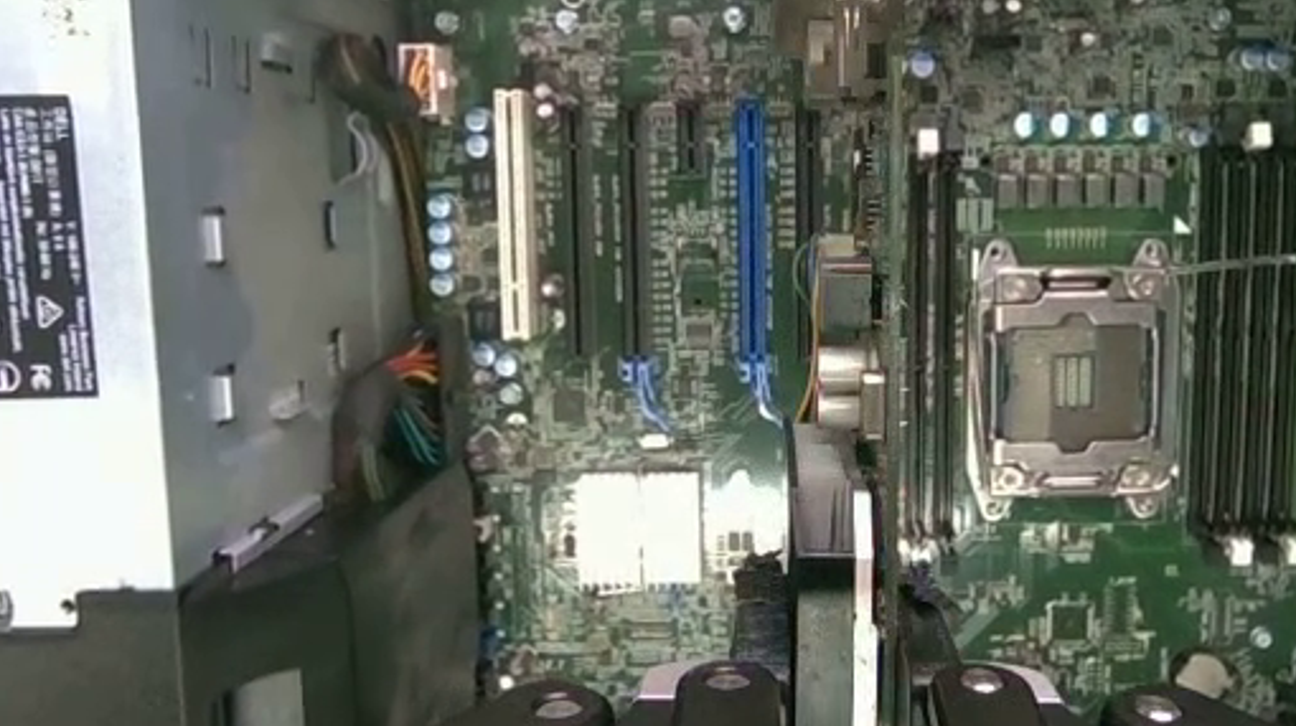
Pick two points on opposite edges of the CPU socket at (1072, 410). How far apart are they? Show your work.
Physical size ≈ 8.4 cm
Opposite edges: (1071, 266), (1074, 497)
Size in the image = √((1074 − 1071)² + (497 − 266)²) = 231 px
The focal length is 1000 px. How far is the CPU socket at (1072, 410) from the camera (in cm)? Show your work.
Depth = focal length × physical size / size in the image = 1000 × 8.4 / 231 = 36.4 cm
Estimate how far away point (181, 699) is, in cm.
22.1
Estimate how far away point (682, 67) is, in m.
0.350
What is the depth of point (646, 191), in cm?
35.4
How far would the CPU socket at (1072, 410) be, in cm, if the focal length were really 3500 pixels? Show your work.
Depth = focal length × physical size / size in the image = 3500 × 8.4 / 231 = 127.3 cm
